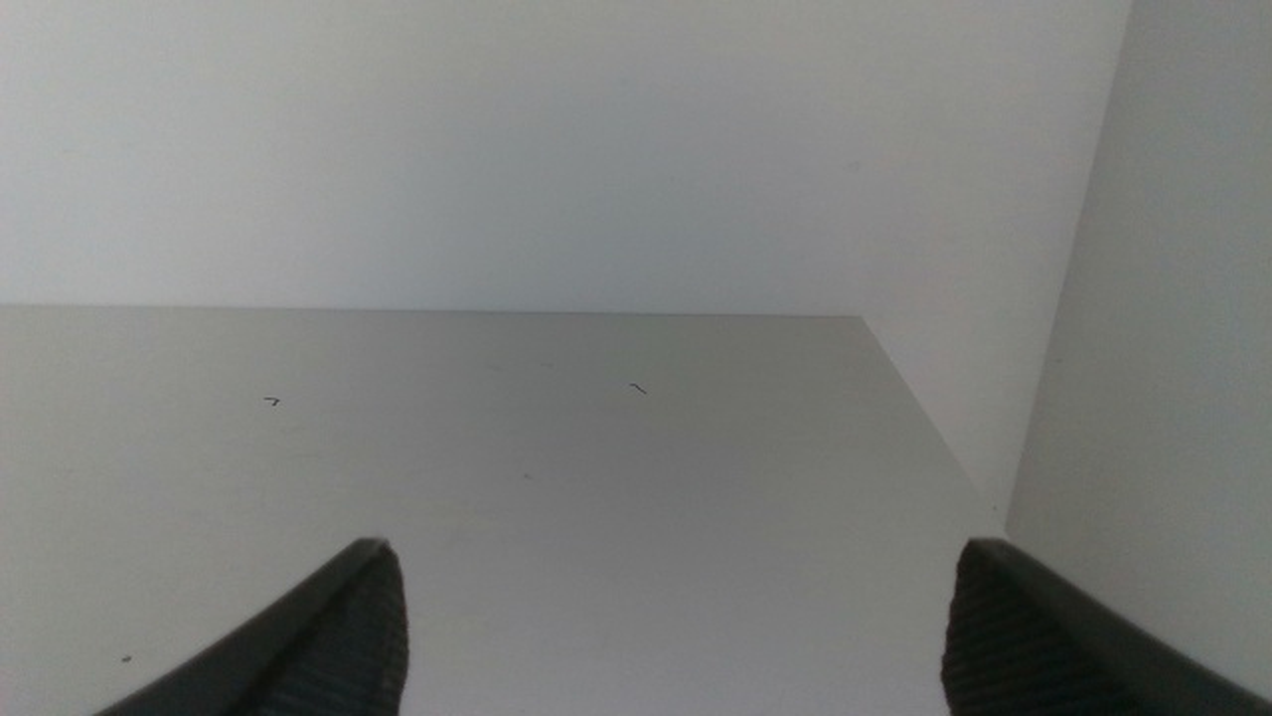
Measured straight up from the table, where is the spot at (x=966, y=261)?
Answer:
roughly 0.045 meters
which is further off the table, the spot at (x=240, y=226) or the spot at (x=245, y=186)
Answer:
the spot at (x=245, y=186)
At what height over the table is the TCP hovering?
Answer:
roughly 0.173 meters
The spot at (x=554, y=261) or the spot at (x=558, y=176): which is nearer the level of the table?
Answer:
the spot at (x=554, y=261)
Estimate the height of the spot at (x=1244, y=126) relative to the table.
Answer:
roughly 0.167 meters
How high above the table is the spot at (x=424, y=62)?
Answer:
roughly 0.174 meters
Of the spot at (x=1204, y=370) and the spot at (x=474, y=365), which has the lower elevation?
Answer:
the spot at (x=474, y=365)
